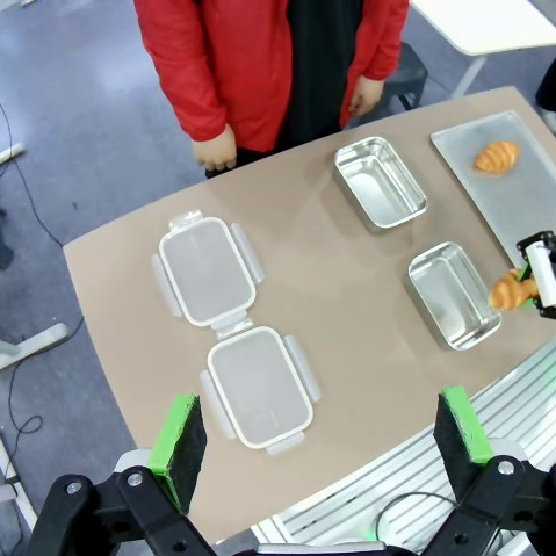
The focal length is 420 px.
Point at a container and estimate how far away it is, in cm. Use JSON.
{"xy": [381, 188], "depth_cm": 83.2}
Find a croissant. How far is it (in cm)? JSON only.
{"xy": [497, 159], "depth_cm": 86.8}
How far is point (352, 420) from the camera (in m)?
0.689
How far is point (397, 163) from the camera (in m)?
0.808
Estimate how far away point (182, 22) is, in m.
0.514
